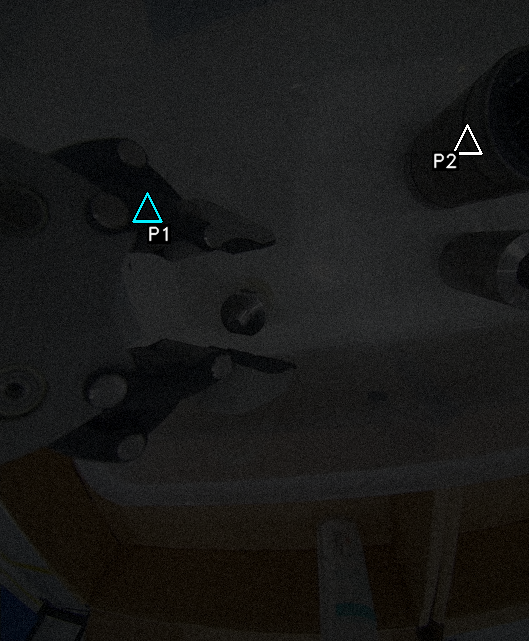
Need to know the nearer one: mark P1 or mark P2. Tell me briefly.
mark P1
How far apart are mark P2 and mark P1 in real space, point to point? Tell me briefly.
roughly 12.2cm
